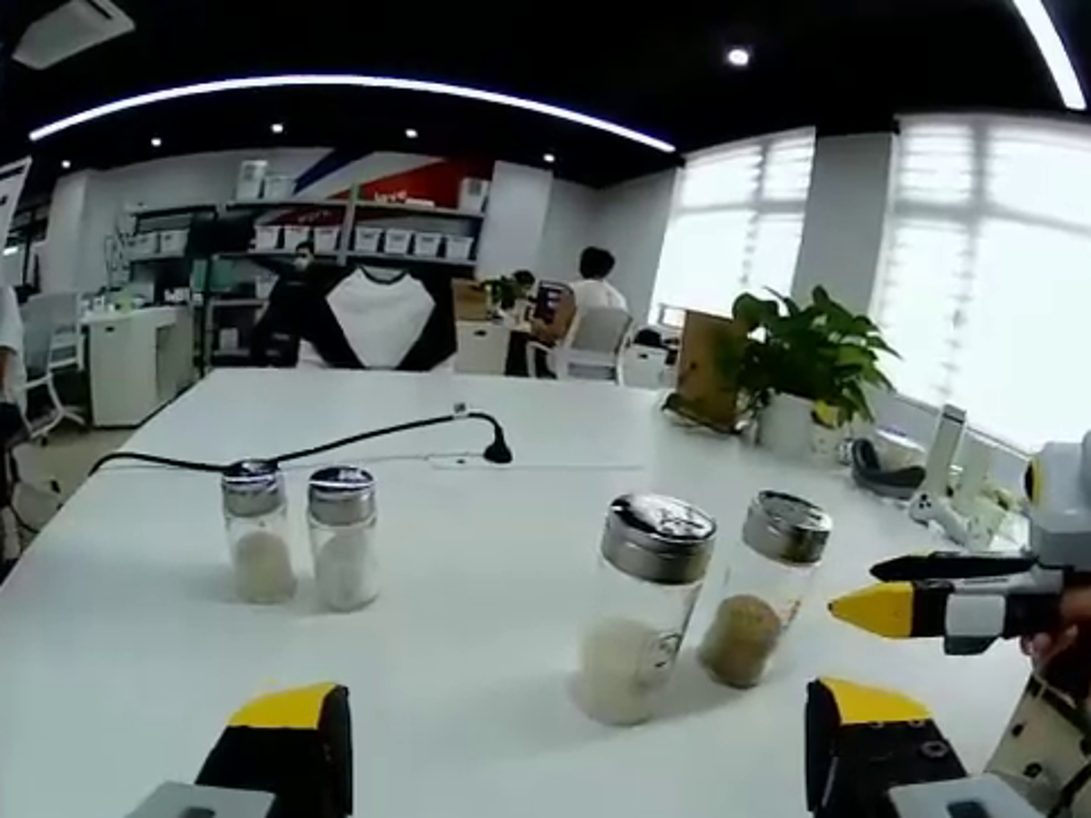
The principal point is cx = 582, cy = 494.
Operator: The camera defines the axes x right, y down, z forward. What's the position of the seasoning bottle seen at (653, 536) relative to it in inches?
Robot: 1.2, 1.0, 8.0
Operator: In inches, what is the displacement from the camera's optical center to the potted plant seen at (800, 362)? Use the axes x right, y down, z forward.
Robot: 17.0, -9.2, 33.7
